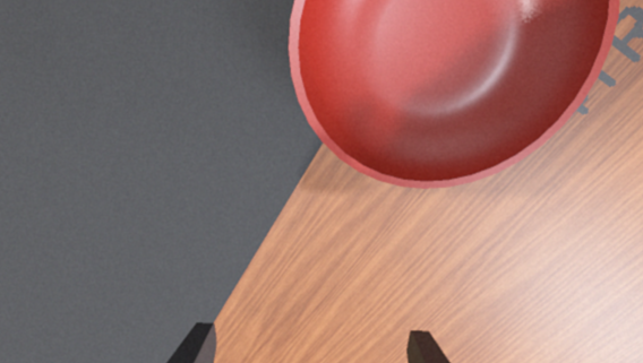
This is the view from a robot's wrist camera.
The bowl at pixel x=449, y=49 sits 16.0 cm from the camera.
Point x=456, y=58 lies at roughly 16.2 cm from the camera.
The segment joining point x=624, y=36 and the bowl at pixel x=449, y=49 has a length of 6.4 cm.
